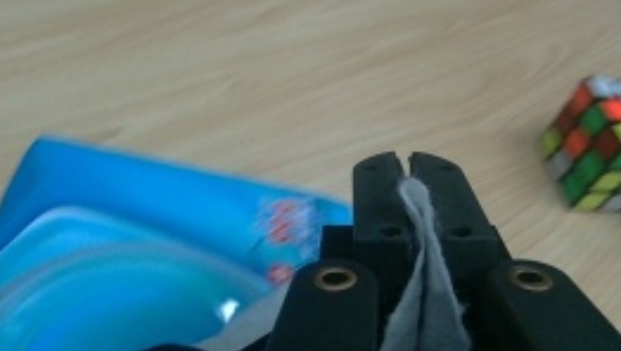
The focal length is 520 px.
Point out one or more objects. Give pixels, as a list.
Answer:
- blue packet [31,349]

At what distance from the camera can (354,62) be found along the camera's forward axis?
34.7 cm

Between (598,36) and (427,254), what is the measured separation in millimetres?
452

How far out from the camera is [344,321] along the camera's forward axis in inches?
2.60

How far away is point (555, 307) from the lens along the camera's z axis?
0.065 meters

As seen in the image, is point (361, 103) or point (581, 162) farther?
point (361, 103)

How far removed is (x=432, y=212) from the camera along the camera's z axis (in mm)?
89

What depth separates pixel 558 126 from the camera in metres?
0.307

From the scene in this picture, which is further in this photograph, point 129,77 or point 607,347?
point 129,77

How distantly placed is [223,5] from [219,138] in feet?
0.417

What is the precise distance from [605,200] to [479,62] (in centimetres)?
14.1

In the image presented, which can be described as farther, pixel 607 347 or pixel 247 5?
pixel 247 5

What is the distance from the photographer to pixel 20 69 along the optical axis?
28.9cm

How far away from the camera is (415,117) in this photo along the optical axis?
32.2cm

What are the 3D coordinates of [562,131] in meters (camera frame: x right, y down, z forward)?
(0.154, -0.027, 0.301)

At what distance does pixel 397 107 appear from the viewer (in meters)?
0.324

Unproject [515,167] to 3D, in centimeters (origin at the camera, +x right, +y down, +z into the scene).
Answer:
(12.7, -0.5, 30.8)

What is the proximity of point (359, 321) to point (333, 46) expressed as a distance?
1.012 ft
